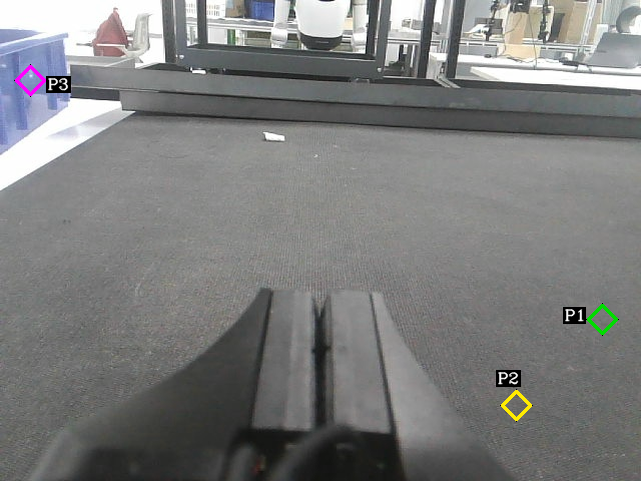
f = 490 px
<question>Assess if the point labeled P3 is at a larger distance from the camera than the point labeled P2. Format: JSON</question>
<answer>{"result": true}</answer>
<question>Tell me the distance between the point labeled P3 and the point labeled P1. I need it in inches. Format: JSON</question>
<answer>{"result_in": 30.3}</answer>
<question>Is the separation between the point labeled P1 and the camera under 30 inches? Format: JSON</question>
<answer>{"result": true}</answer>
